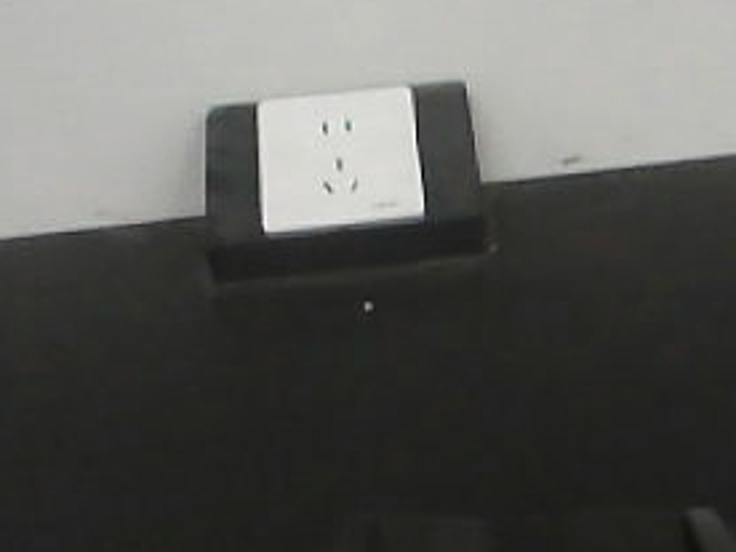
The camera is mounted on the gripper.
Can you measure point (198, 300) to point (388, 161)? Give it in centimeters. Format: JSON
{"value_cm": 12.3}
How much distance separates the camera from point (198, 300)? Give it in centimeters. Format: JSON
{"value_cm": 69.8}
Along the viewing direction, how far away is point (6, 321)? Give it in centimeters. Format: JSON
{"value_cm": 70.6}
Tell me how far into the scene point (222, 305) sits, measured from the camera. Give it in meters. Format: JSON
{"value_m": 0.689}
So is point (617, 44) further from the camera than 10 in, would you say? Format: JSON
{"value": true}
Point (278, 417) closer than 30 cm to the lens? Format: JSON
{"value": false}
